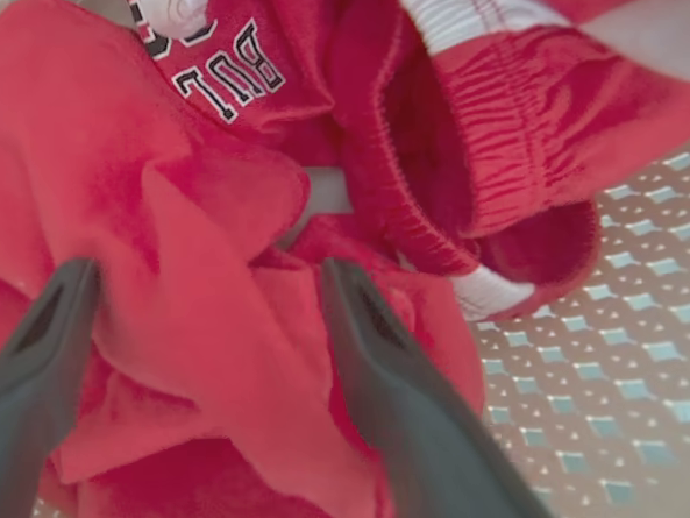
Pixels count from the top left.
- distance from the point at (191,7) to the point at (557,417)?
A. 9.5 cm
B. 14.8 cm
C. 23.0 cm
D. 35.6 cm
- B. 14.8 cm
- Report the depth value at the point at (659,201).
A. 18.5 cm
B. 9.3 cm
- A. 18.5 cm
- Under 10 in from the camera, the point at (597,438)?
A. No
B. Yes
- B. Yes
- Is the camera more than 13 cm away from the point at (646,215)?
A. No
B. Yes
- B. Yes
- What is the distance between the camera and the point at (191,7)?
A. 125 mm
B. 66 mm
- A. 125 mm
